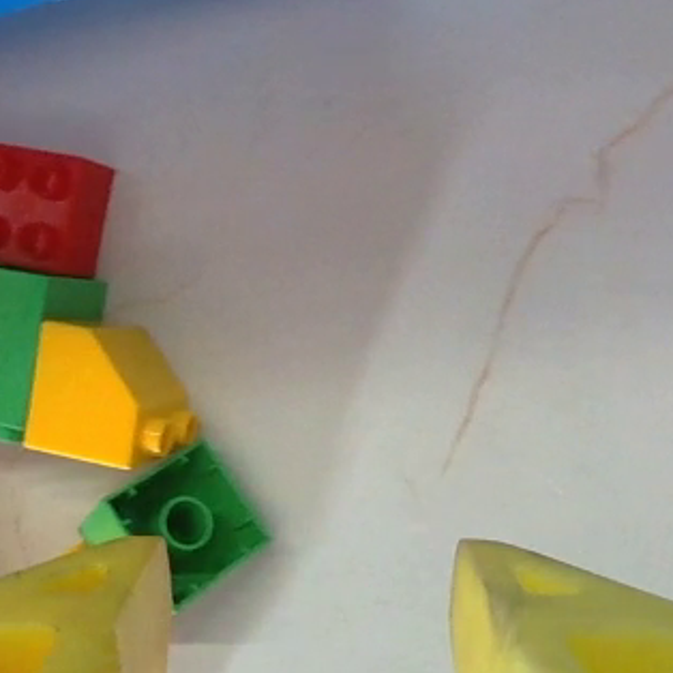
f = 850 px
<question>Distance of the yellow lego near <101, 393> from the lens, in centimetres?</question>
<answer>20.0</answer>
<question>What's the distance from my viewpoint to the green lego near <183, 519>, in centimetres?</question>
<answer>21.2</answer>
<question>The yellow lego near <101, 393> less wide than 8 centimetres? True or false?</question>
<answer>true</answer>
